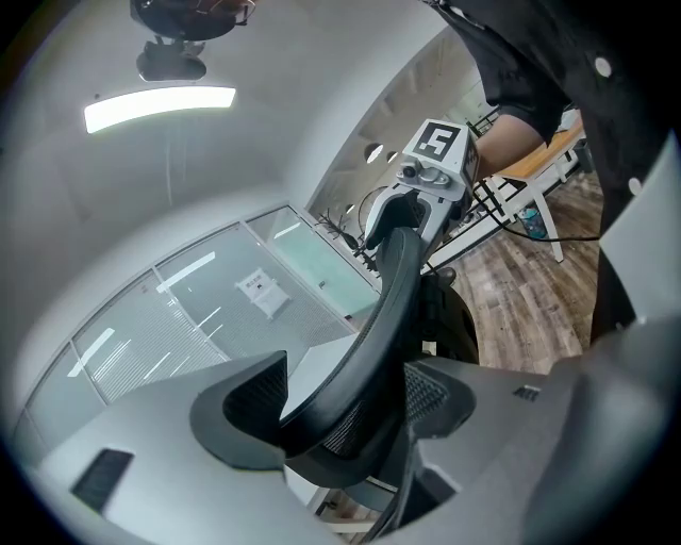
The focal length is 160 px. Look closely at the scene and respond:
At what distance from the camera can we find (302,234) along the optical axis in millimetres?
2290

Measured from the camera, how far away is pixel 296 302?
5.386 ft

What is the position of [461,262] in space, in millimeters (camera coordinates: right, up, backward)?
(1461, 102, -1648)

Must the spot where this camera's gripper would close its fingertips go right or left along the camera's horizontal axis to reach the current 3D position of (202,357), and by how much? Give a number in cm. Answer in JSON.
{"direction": "left", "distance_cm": 104.3}

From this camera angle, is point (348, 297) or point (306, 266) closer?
point (306, 266)

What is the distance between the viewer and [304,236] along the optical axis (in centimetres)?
230.1

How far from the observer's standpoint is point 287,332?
4.683 feet

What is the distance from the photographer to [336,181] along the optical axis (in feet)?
17.753

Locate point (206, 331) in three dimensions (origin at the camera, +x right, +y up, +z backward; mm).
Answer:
(-1055, -485, -1014)

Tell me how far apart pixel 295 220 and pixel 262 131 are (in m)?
1.540

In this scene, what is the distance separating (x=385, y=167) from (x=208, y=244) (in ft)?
20.407

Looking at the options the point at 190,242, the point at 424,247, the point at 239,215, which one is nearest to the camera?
the point at 424,247

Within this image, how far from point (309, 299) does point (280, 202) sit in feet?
5.045

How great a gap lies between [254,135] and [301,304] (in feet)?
8.456

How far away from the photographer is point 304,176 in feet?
7.207

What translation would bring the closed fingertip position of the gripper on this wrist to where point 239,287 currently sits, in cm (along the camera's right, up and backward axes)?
(-94.5, -10.7, -125.0)

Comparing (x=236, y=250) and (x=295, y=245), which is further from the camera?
(x=295, y=245)

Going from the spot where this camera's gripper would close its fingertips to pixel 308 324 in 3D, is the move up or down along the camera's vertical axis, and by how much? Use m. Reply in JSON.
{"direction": "down", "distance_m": 0.500}

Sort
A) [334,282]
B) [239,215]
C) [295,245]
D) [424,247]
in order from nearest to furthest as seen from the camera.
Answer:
[424,247], [239,215], [295,245], [334,282]

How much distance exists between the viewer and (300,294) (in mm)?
1724

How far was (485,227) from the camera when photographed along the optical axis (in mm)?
1529

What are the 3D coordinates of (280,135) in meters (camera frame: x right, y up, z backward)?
(-0.934, 2.143, -1.998)

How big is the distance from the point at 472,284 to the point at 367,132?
16.126ft

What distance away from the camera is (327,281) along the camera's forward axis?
8.737 ft

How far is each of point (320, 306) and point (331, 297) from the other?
0.975m

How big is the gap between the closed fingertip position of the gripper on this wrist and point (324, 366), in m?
1.044
